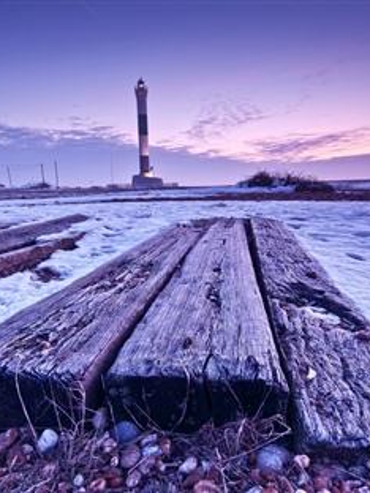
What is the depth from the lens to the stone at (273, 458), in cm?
100.3
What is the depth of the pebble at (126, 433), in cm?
111.5
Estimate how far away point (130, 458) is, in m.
1.038
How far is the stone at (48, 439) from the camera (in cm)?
108.7
